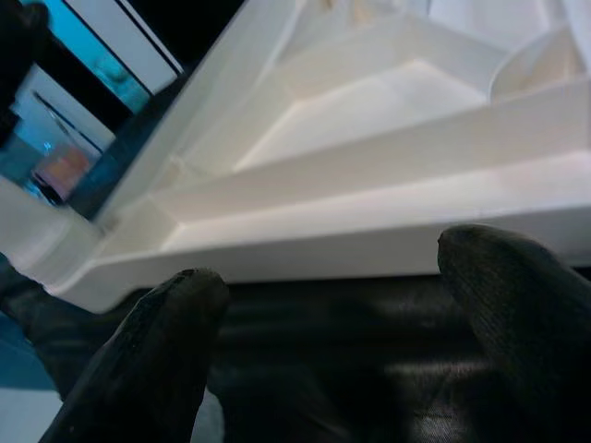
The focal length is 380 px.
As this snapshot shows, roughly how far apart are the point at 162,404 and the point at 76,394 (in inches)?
0.55

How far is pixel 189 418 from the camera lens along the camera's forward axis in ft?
0.24

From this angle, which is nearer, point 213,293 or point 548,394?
point 548,394

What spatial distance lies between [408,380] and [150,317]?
9.5cm

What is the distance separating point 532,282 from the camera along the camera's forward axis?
0.07m

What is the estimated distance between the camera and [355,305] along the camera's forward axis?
150mm

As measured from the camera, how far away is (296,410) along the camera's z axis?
0.14m

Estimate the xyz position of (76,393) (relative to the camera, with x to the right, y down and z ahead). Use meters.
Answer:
(-0.036, 0.029, 0.061)

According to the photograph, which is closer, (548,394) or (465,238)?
(548,394)

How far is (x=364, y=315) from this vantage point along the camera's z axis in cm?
14.6

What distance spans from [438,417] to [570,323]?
72 mm

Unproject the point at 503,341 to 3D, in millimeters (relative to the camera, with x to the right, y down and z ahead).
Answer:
(41, 25, 74)

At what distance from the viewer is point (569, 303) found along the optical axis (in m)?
0.06

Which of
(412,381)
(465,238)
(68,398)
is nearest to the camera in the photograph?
(68,398)

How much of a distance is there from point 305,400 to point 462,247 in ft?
0.29

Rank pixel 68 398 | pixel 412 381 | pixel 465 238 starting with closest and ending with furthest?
pixel 68 398
pixel 465 238
pixel 412 381

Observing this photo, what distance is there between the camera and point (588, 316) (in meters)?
0.06

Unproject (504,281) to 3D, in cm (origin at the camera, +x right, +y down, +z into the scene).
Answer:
(4.2, 1.3, 7.5)

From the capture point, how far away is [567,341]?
0.06 metres

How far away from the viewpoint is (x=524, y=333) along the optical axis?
6.9 centimetres

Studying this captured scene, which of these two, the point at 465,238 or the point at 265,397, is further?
the point at 265,397

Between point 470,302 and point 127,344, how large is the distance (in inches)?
2.91

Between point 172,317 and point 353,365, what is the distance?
8.9cm
